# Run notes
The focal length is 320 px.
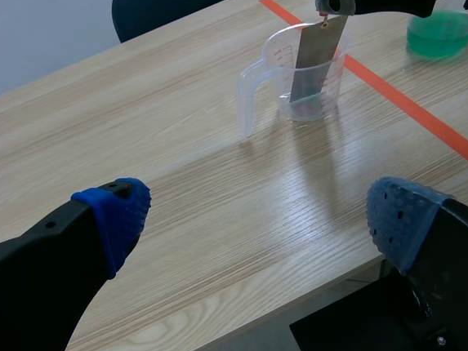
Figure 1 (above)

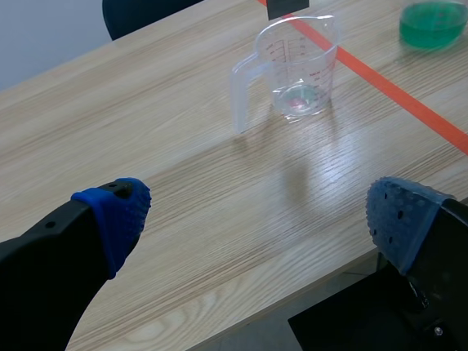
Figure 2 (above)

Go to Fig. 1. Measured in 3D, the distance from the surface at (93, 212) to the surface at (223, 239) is 24 centimeters.
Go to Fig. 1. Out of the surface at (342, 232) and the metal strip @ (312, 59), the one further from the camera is the metal strip @ (312, 59).
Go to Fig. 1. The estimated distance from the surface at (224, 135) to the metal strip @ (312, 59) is 14 centimeters.
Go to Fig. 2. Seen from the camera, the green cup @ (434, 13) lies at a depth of 38 centimeters.
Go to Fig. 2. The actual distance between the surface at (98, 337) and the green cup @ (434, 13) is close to 50 centimeters.
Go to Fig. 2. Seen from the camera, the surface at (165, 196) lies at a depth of 37 centimeters.
